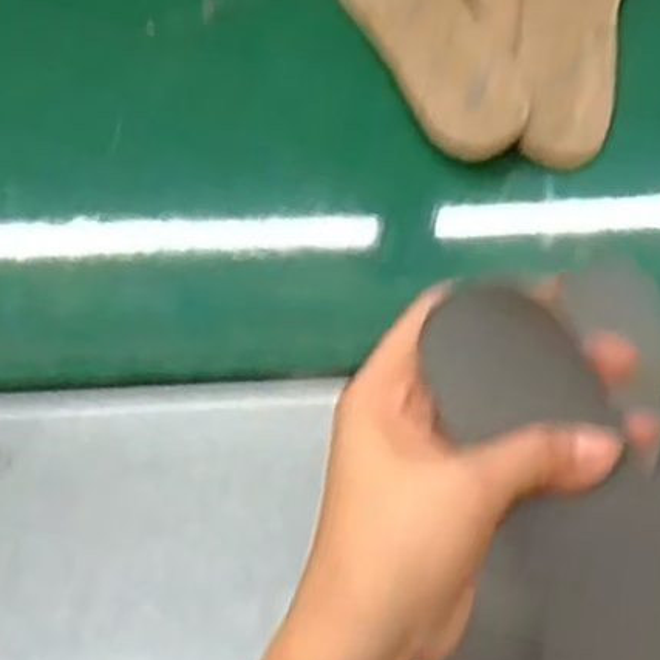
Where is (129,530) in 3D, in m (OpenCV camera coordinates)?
(-0.086, 0.088, 0.534)

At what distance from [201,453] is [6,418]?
0.331 feet

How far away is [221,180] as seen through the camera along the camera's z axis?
65.3cm

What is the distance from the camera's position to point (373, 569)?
365mm

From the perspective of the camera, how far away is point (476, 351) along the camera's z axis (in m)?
0.394

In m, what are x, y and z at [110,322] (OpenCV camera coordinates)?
(-0.111, -0.005, 0.626)

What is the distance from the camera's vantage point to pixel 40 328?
2.045ft

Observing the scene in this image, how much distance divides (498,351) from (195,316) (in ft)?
0.867

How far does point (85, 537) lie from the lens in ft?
1.757

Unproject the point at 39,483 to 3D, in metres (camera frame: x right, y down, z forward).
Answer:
(-0.128, 0.068, 0.552)

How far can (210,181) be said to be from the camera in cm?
65.4

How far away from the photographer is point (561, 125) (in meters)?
0.609

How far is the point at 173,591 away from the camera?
522 millimetres

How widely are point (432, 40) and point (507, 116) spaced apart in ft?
0.235

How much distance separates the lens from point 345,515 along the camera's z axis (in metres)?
0.374
